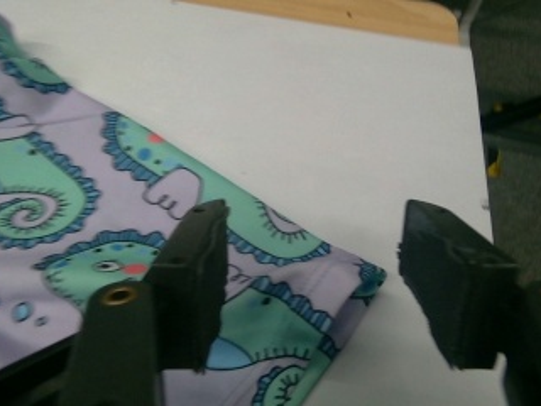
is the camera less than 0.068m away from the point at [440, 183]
Nope.
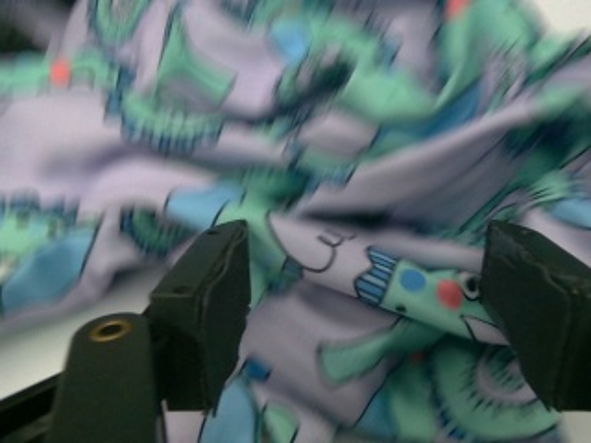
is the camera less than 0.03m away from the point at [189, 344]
Nope.
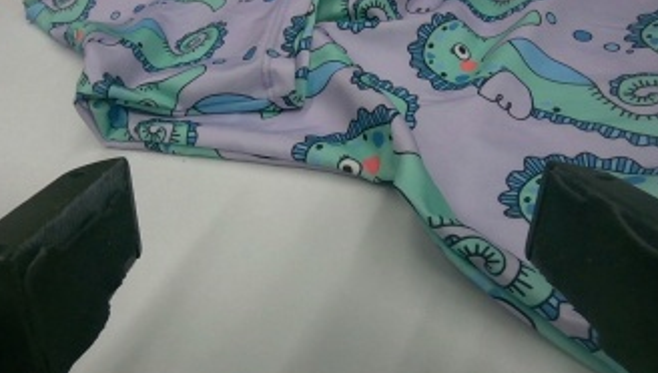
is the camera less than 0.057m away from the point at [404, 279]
Nope.
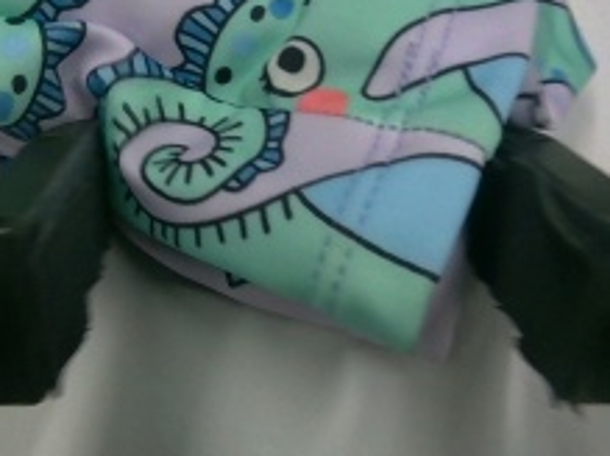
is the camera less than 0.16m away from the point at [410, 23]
Yep.
